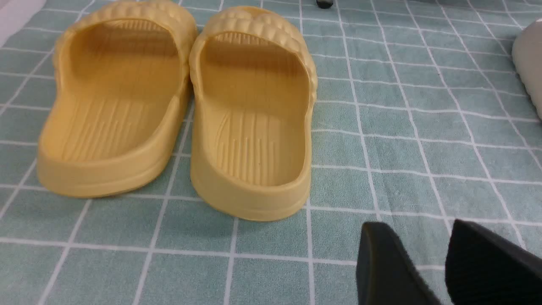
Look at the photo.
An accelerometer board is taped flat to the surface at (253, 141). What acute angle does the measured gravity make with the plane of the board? 88 deg
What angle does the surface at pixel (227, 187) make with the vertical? 16 deg
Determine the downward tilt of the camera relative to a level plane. 45 deg
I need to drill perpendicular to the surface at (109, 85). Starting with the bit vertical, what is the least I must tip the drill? 9 deg
